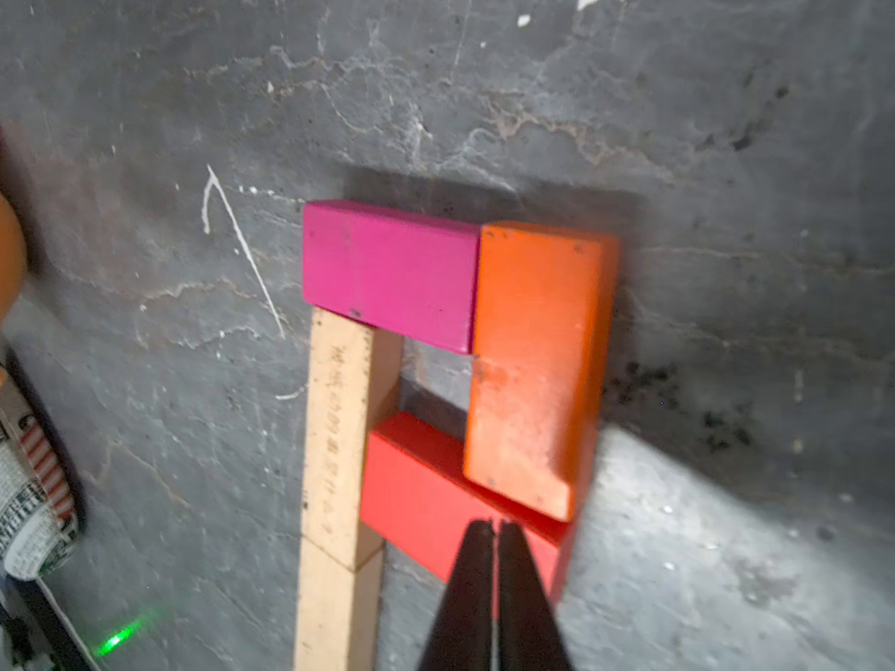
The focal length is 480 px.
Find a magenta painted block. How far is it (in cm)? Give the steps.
Location: (391, 276)
Endpoints: (379, 327), (401, 211)
Apparent size = √((401 - 379)² + (327 - 211)²) = 118 px
Physical size ≈ 3.0 cm
Depth = focal length · physical size / apparent size = 480 · 3.0 / 118 = 12.2 cm
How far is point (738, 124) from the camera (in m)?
0.095
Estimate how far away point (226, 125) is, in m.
0.177
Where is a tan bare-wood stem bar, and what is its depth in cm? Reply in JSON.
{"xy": [339, 419], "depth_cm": 14.3}
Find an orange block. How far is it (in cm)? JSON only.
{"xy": [534, 359], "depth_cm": 10.7}
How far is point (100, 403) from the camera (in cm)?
26.1
